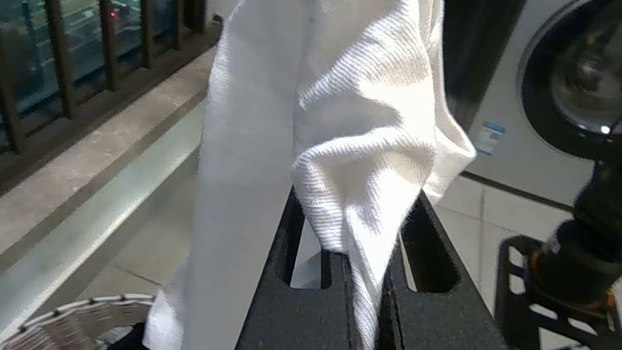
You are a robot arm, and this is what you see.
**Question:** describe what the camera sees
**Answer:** A black gripper holds up a white cloth in a tiled area, with a railed window ledge and a woven basket on the left, and a front-loading washer and part of a black robot arm on the right.

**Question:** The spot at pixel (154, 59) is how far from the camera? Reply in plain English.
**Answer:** The spot at pixel (154, 59) has a depth from the camera of 1.13 meters.

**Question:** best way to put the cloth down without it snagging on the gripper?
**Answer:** Lower it, open fully, back away slowly

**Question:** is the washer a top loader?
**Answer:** No, its round door is on the front

